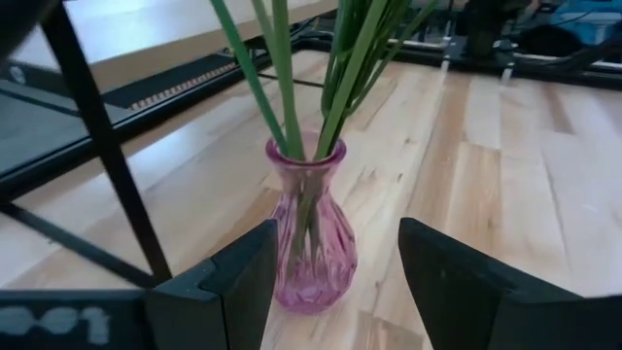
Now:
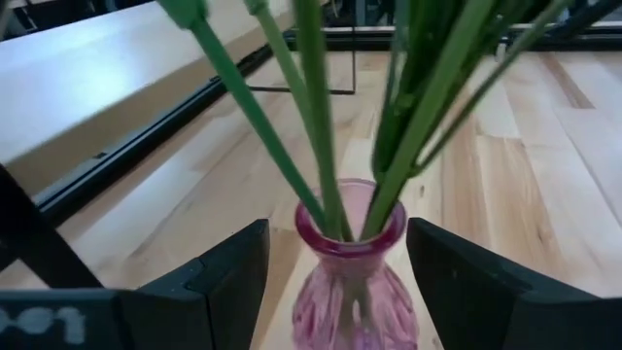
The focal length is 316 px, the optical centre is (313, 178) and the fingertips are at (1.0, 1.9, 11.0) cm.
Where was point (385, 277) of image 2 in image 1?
[332, 201]
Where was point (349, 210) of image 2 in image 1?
[306, 141]
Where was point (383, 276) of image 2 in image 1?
[330, 199]
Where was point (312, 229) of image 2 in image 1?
[277, 153]
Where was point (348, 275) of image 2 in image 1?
[303, 191]
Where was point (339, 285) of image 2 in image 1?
[295, 199]
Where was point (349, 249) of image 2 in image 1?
[301, 163]
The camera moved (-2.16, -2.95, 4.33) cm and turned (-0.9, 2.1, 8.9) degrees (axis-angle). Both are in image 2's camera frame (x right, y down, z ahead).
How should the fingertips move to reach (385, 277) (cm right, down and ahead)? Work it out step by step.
In image 1: (332, 201)
Lens distortion: small
Corrected for the turn = (332, 201) rotated by (0.9, -2.1, -8.9) degrees = (323, 194)
Disparity in y = 194 - 277 = -83 px
Pixels from centre = 194 - 178 = 16 px
Depth = (focal length * move down - pixels from centre * move ahead) / disparity = (316 * (-2.95) - 16 * 4.33) / (-83) = (-932.2 - 69.28) / (-83) = -1001.48 / (-83) = 12.1 cm
Right of the camera = (x - centre x) * depth / focal length = (385 - 313) * 12.1 / 316 = 2.8 cm
Down from the camera = (y - centre y) * depth / focal length = (277 - 178) * 12.1 / 316 = 3.8 cm
Offset = (right, down, depth) - fingertips = (2.8, 3.8, 12.1) - (1.0, 1.9, 11.0) = (1.8, 1.9, 1.1) cm
Between the fingers? no
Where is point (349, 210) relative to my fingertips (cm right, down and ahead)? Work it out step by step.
In image 1: (306, 141)
Lens distortion: small
Corrected for the turn = (306, 141) rotated by (0.9, -2.1, -8.9) degrees = (288, 138)
Disparity in y = 138 - 210 = -72 px
Pixels from centre = 138 - 178 = -40 px
Depth = (focal length * move down - pixels from centre * move ahead) / disparity = (316 * (-2.95) - (-40) * 4.33) / (-72) = (-932.2 - (-173.2)) / (-72) = -759 / (-72) = 10.5 cm
Right of the camera = (x - centre x) * depth / focal length = (349 - 313) * 10.5 / 316 = 1.2 cm
Down from the camera = (y - centre y) * depth / focal length = (210 - 178) * 10.5 / 316 = 1.1 cm
Offset = (right, down, depth) - fingertips = (1.2, 1.1, 10.5) - (1.0, 1.9, 11.0) = (0.2, -0.8, -0.5) cm
Between the fingers? yes
